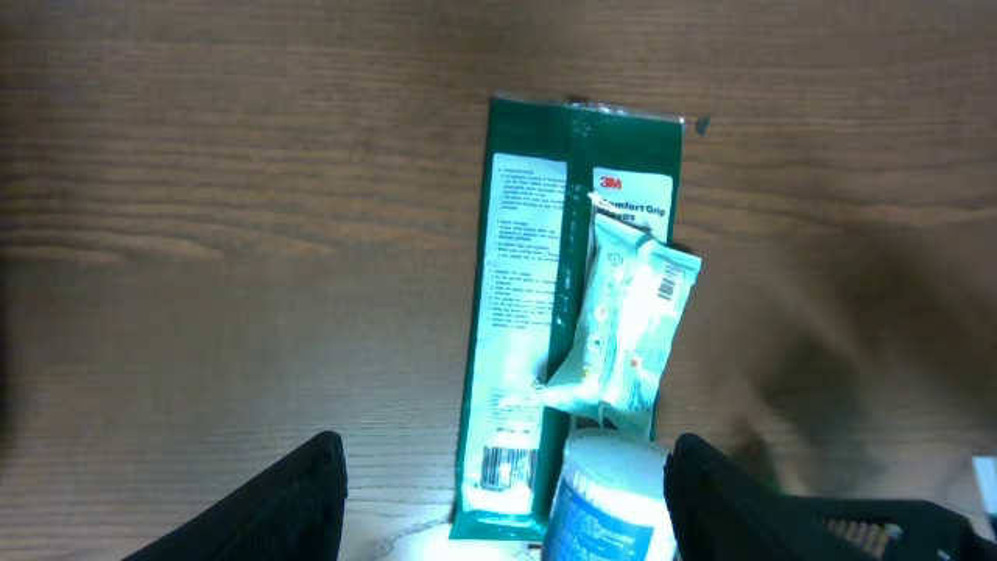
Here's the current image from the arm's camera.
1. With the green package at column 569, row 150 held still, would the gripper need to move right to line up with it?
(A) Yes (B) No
(A)
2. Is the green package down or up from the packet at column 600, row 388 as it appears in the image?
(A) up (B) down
(A)
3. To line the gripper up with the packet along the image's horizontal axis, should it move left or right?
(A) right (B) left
(A)
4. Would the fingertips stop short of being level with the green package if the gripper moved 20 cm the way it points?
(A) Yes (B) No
(A)
